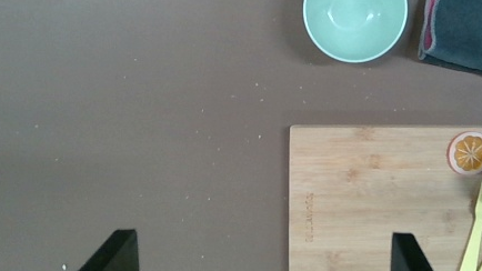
How far is the green bowl at (354, 0) from the tool's pointing line, up or down, in the wrist camera image?
Up by 12 cm.
Estimate the straight-line distance from the gripper tips to the cutting board at (367, 183).
42 cm.
Do you need to move left to be aligned with the green bowl at (354, 0)? Yes or no?
No.
Where along the depth axis is the green bowl at (354, 0), counting from the camera?
53 cm.
